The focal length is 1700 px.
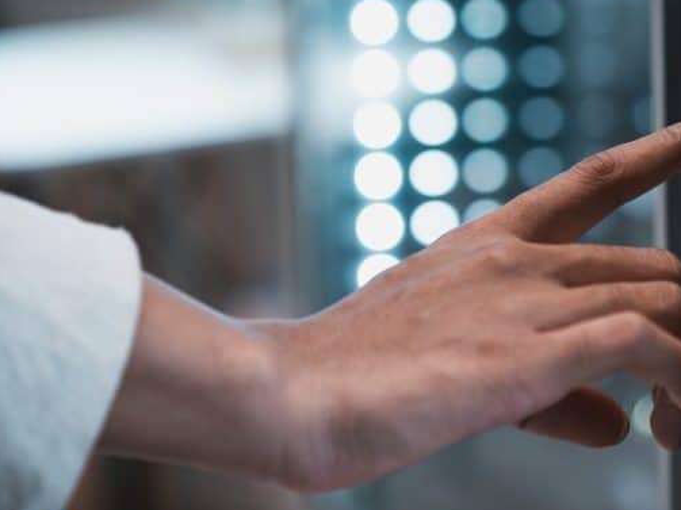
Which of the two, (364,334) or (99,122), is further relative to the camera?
(99,122)

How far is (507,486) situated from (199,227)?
1.29 meters

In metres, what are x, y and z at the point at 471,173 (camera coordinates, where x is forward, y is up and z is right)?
(1.71, 0.08, 0.13)

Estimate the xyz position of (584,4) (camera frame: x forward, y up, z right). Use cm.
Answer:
(178, 26, 26)

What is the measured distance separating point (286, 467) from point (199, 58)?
102 inches

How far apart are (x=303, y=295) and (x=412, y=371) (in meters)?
1.08

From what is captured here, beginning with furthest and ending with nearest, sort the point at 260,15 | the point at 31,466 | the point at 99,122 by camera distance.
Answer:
1. the point at 260,15
2. the point at 99,122
3. the point at 31,466

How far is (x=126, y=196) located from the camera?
2.65 m

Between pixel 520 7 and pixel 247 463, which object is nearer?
pixel 247 463

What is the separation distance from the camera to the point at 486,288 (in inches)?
23.4

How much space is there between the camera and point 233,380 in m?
0.58

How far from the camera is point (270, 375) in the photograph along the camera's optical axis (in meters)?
0.58

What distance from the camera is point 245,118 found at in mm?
2749

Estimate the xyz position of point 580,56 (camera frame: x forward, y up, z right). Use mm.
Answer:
(1791, 211, 253)

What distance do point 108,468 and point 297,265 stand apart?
1.06 m

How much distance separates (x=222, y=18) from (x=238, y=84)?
0.49m

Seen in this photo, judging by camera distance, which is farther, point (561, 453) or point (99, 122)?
point (99, 122)

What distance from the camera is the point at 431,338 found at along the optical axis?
1.92ft

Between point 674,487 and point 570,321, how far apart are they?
20cm

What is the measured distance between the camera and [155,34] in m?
3.31

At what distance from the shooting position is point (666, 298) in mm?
611

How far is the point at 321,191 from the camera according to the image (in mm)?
1624

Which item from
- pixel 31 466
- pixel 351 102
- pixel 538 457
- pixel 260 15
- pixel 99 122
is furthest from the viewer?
pixel 260 15
